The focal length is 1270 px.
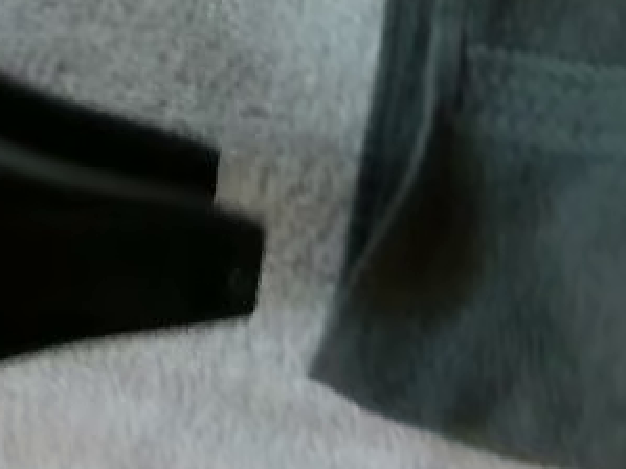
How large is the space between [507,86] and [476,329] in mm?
68

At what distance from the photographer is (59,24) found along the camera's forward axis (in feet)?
1.464

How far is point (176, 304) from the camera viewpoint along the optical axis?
10.20 inches

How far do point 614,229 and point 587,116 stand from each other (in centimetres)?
3.2

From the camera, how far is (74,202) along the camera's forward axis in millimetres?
247

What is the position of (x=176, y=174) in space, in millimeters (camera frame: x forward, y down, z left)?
(305, -14, 32)

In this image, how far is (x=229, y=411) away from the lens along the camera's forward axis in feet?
1.268

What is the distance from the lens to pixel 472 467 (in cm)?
34.5

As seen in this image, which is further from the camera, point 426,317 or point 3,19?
point 3,19

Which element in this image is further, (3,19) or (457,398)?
(3,19)

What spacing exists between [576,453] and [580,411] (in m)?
0.011

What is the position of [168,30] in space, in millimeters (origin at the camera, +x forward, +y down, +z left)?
(422, -67, 47)

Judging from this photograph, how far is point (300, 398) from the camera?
37.5cm

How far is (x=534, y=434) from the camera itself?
32.6 cm

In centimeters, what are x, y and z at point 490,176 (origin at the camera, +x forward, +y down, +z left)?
(34.1, -1.6, -4.8)

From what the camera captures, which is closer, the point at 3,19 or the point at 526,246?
the point at 526,246

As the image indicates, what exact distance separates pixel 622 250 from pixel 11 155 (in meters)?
0.159

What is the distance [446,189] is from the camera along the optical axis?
0.343 m

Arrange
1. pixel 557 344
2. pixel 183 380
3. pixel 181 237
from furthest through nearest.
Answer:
1. pixel 183 380
2. pixel 557 344
3. pixel 181 237

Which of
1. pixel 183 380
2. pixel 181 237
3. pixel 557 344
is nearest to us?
pixel 181 237

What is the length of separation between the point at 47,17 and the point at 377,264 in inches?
6.75

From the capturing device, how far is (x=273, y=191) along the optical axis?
0.392m

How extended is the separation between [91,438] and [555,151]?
0.573 feet
